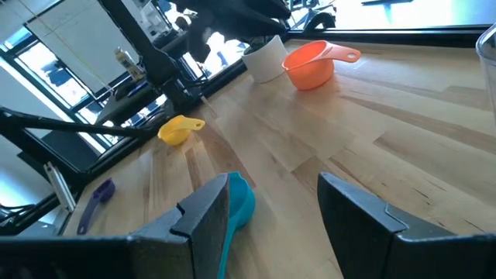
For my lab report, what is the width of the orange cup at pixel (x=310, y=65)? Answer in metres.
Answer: Approx. 0.099 meters
